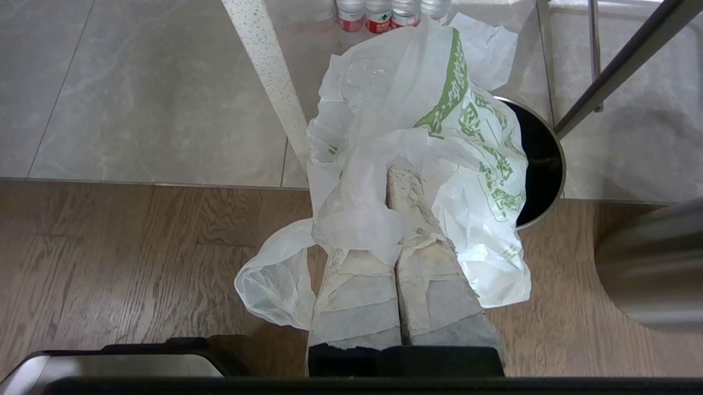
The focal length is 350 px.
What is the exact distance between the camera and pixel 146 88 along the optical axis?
0.895 metres

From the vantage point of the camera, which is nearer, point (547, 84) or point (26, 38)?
point (547, 84)

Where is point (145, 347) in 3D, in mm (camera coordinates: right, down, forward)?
(-284, 202, 488)

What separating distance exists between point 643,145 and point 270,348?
3.043ft

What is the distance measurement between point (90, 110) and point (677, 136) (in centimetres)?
140.4

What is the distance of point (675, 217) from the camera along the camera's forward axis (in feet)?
1.878

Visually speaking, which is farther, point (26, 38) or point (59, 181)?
point (26, 38)

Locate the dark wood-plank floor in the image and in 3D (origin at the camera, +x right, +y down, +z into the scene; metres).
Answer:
(109, 258), at (-0.522, 0.123, 0.763)

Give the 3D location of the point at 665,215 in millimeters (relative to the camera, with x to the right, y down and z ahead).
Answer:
(537, 24, 599)

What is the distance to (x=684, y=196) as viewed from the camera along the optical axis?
29.98 inches

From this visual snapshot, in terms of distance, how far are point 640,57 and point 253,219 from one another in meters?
0.750

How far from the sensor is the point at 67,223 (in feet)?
2.598

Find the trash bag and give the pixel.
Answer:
[417, 136]

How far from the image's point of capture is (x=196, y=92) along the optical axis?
881 mm

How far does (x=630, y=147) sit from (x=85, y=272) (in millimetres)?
1234

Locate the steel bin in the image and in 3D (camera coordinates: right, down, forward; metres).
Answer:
[544,165], at (0.282, -0.052, 0.516)

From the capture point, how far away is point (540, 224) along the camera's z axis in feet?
2.473

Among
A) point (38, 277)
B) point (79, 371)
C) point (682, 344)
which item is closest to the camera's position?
point (79, 371)

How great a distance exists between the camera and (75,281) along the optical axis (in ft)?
2.466

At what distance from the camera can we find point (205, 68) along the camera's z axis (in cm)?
90.4
